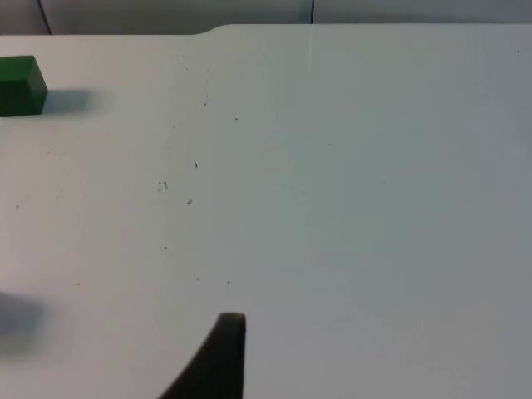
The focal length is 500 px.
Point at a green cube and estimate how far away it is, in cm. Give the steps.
Position in the image: (22, 86)
Edges: (23, 56), (23, 115)
Size in the image = 115 − 56 = 59 px
Physical size ≈ 6.8 cm
Depth = focal length × physical size / size in the image = 500 × 6.8 / 59 = 57.6 cm
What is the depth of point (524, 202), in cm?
52.6
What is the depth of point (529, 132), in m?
0.598
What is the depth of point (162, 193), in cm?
53.1
